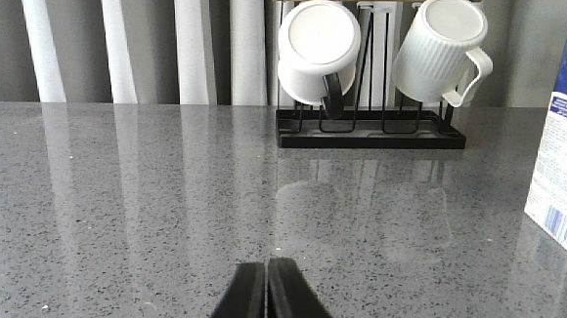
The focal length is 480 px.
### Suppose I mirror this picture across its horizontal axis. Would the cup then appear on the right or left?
right

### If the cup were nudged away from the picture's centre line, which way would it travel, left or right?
right

